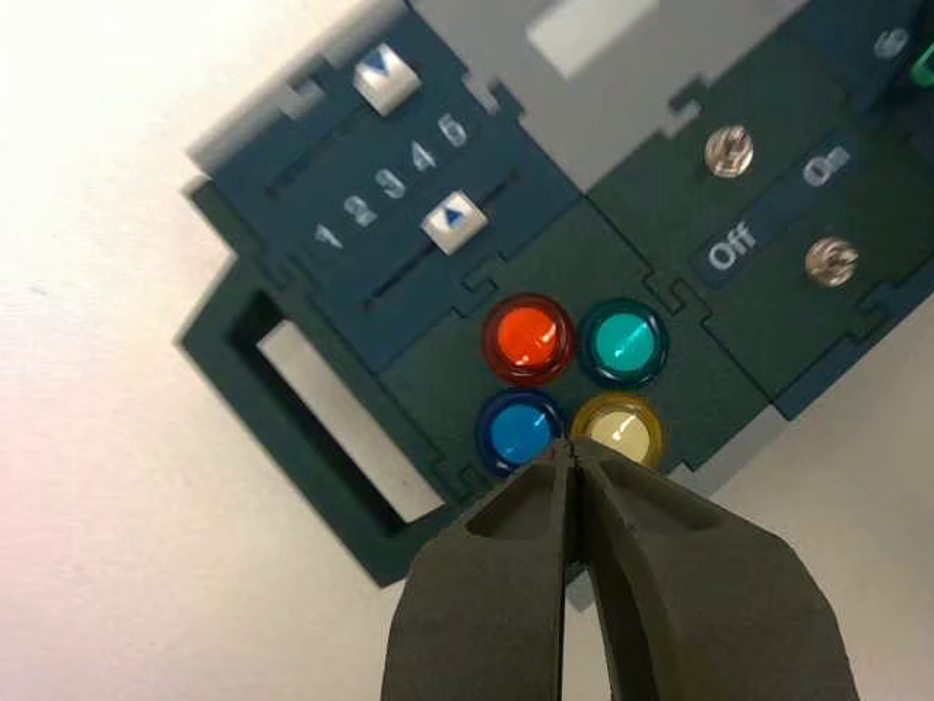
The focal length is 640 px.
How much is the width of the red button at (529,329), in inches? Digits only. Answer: 1.2
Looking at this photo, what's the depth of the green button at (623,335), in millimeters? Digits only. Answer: 217
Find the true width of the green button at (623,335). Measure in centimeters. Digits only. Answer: 2.1
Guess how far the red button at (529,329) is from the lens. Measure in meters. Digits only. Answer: 0.217
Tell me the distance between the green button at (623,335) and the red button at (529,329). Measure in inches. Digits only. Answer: 1.3
